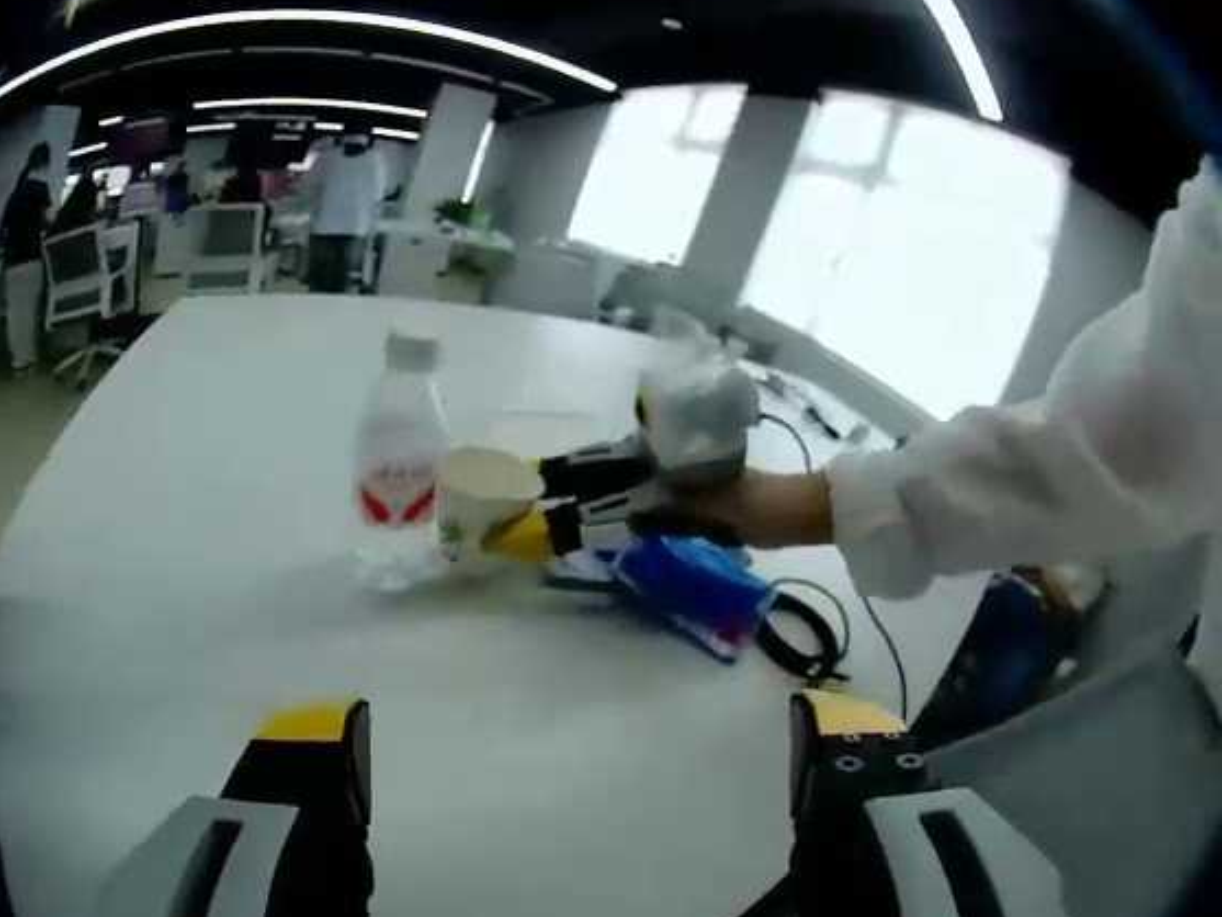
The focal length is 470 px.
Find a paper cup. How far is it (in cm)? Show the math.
Position in the image: (488, 485)
Endpoints: (444, 554), (505, 452)
Size in pixels = sqrt((505 - 444)**2 + (554 - 452)**2) = 119 px
True size ~ 8.7 cm
Depth = focal length * true size / size in pixels = 470 * 8.7 / 119 = 34.4 cm
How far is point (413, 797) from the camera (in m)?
0.197
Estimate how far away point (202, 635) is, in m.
0.219
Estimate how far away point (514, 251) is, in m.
1.908
